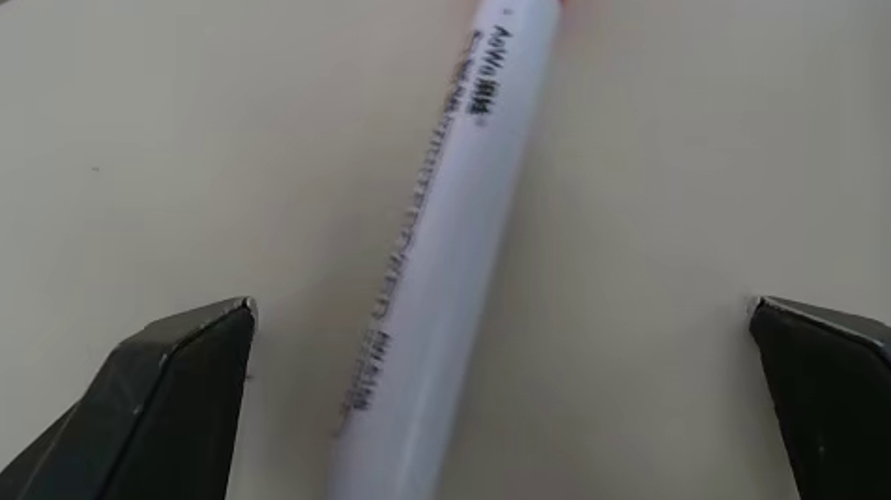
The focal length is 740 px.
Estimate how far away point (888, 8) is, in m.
0.120
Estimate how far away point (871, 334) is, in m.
0.078
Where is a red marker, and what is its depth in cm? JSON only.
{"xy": [455, 238], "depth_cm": 9.7}
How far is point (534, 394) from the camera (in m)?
0.099
